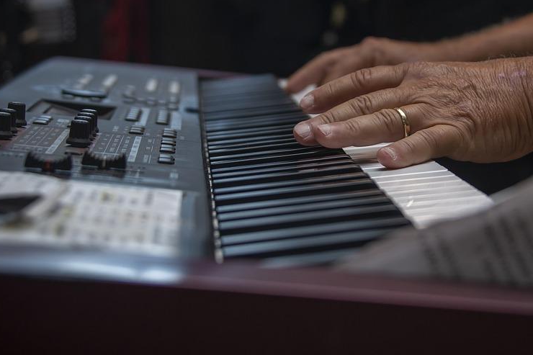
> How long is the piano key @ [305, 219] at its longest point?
around 0.100 meters
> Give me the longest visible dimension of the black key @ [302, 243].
around 0.086 meters
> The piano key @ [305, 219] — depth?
around 0.503 meters
